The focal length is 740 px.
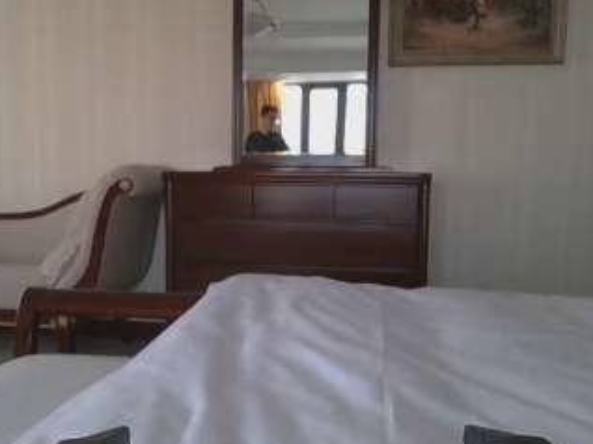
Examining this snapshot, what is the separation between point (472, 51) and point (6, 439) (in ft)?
9.578

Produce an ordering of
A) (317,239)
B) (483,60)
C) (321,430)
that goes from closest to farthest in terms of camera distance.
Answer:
(321,430) → (317,239) → (483,60)

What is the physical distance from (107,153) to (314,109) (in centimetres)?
106.7

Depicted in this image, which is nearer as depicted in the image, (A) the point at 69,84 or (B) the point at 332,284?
(B) the point at 332,284

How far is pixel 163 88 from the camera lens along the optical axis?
366.1 cm

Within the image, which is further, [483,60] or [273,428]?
[483,60]

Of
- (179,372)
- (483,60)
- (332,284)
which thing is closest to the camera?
(179,372)

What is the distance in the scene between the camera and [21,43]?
371.3 centimetres

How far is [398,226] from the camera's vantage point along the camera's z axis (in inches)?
123.59

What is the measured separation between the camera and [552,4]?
3.459m

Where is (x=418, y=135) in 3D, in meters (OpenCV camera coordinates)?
(0.575, -0.406, 3.562)

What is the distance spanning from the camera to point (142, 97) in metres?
3.672

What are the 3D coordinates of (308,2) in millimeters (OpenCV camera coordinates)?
(52, -1023, 3528)

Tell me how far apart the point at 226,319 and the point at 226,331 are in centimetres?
8.4

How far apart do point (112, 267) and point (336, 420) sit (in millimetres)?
2500

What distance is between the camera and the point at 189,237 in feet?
10.554

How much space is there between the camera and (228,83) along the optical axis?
3628 millimetres

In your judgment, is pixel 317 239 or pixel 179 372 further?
pixel 317 239

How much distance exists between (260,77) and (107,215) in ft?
3.515

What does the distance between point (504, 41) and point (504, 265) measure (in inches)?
40.91

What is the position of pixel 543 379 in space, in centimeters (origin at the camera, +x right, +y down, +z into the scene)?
(31.2, 20.1, 93.6)

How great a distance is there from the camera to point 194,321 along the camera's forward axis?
4.166 feet

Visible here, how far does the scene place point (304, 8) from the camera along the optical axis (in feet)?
11.593
